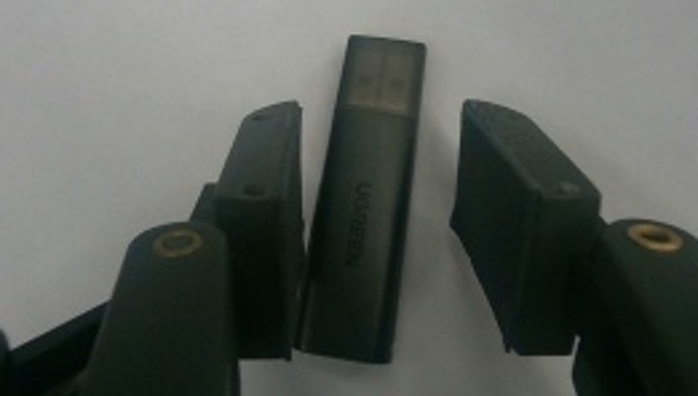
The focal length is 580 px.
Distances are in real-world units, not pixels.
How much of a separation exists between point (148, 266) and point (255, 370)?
0.052m

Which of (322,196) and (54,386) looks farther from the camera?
(322,196)

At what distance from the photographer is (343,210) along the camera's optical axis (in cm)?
10.7

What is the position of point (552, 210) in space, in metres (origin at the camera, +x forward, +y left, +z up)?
(0.073, -0.025, -0.001)

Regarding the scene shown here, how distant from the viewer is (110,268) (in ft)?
0.386

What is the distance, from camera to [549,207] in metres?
0.072

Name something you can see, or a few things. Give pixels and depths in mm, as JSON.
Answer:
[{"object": "small dark USB stick", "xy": [362, 204], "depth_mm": 107}]

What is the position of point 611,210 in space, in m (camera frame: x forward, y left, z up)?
(0.112, -0.050, -0.002)

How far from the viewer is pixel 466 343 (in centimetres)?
11.1

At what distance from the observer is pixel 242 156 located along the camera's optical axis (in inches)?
3.32

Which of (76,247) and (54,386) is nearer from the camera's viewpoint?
(54,386)

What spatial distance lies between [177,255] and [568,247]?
4.8cm

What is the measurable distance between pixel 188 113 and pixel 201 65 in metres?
0.011

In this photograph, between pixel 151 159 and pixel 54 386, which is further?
pixel 151 159

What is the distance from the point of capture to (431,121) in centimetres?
11.8

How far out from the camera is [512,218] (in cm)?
7.9

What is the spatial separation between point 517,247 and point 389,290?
0.108 feet

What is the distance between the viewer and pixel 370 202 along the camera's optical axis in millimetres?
107
